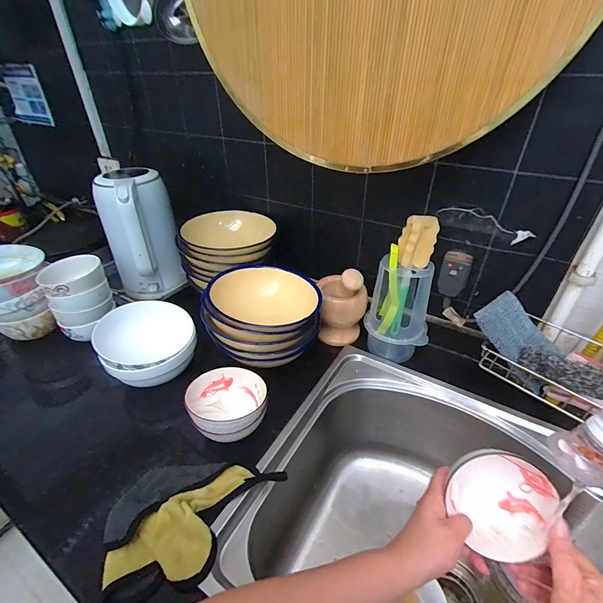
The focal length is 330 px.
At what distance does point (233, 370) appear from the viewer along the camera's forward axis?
0.524 metres

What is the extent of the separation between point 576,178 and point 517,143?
8.8 centimetres

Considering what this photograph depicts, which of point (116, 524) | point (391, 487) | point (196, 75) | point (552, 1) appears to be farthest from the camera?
point (196, 75)

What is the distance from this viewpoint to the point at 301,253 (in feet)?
2.347

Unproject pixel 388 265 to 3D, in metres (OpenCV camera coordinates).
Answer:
(0.143, -0.060, 0.546)

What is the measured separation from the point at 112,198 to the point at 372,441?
66.6cm

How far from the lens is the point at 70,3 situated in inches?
29.03

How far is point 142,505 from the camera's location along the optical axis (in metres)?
0.399

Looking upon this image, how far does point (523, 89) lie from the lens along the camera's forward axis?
13.91 inches

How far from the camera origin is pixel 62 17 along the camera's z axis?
765mm

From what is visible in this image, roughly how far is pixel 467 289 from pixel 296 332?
305mm

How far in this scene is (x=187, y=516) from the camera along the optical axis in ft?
1.264

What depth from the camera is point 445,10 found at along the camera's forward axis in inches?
13.34

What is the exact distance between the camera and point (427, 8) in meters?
0.343

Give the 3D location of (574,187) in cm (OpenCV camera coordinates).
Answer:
(36.2, -15.1, 44.1)

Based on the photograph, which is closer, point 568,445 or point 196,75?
point 568,445

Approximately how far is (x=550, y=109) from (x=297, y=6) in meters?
0.333

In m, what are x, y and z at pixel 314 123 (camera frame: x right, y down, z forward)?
(0.018, -0.236, 0.439)

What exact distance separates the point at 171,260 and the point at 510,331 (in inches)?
27.00

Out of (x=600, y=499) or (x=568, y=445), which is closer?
(x=568, y=445)

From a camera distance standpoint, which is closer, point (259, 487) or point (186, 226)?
point (259, 487)

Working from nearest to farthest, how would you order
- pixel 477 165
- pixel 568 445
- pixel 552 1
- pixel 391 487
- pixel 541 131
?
pixel 568 445 → pixel 552 1 → pixel 541 131 → pixel 477 165 → pixel 391 487

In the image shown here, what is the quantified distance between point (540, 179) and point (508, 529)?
44.5 cm
